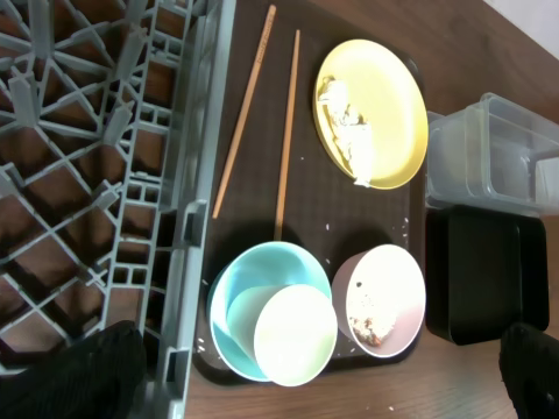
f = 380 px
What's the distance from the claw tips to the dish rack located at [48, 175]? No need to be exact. about 28 cm
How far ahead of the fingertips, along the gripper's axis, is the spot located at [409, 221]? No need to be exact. about 38 cm
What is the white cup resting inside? The white cup is resting inside a light blue bowl.
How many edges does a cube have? A cube has 12 edges.
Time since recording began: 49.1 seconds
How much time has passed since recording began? 49.1 seconds have passed since recording began.
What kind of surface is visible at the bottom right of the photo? A brown wooden tabletop
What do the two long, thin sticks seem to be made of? They seem to be made of wood.
